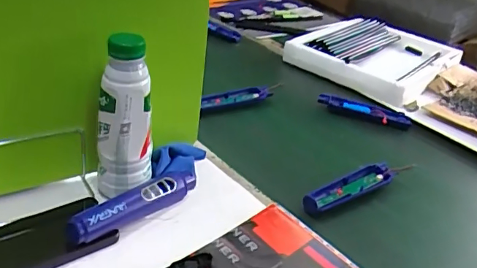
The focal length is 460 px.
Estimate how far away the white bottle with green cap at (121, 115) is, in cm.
53.4
